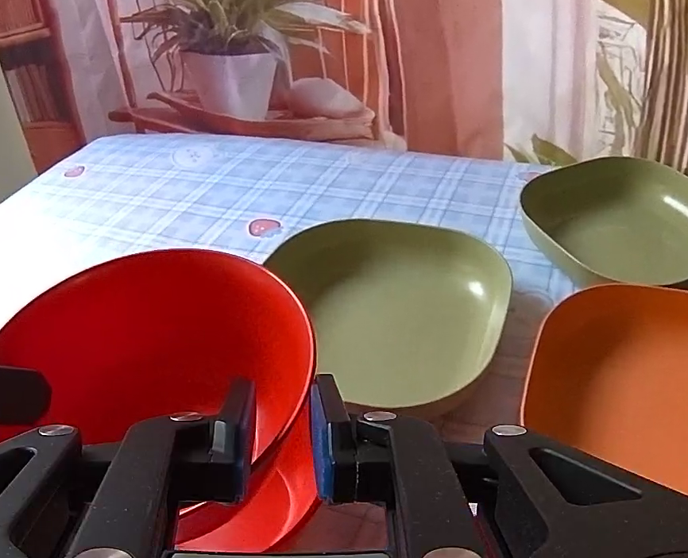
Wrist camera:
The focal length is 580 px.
(1) Which sits closer to the camera, the spot at <345, 295> or the spot at <349, 92>, in this frame?
Solution: the spot at <345, 295>
(2) What is the direct line distance between the spot at <345, 295> and the green plate at <403, 315>?
Solution: 4.3 centimeters
(3) Give the depth of the green plate at <403, 315> relative to the camera.
Solution: 35.4 centimeters
(4) What's the range from the camera to the spot at <638, 114>?
Solution: 52.0 centimeters
